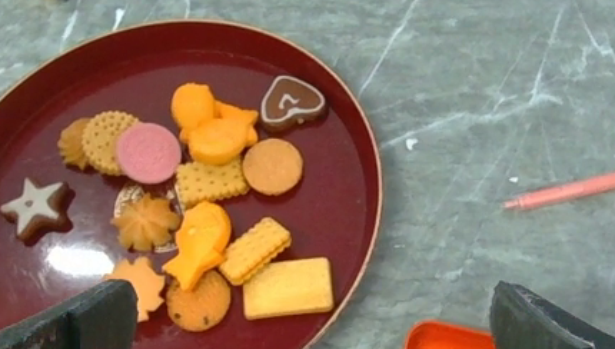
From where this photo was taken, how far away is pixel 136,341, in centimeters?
38.7cm
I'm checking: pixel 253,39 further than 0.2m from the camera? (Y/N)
Y
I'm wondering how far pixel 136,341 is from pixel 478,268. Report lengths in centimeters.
22.2cm
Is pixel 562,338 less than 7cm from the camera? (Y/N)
N
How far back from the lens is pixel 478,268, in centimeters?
39.4cm
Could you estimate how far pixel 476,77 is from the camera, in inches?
18.6in
